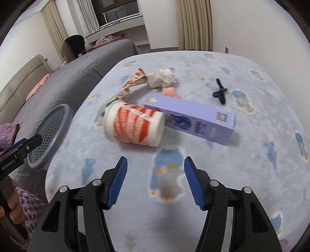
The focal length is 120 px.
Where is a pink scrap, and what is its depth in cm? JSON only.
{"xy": [171, 92], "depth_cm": 22.2}
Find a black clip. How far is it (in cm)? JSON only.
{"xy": [220, 93], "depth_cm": 23.1}
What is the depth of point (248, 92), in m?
0.235
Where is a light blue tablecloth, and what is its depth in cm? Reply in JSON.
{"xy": [252, 155], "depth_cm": 15.1}
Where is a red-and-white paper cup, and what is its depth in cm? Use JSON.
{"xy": [135, 126], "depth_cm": 16.2}
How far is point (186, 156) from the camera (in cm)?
17.9
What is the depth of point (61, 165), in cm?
20.6
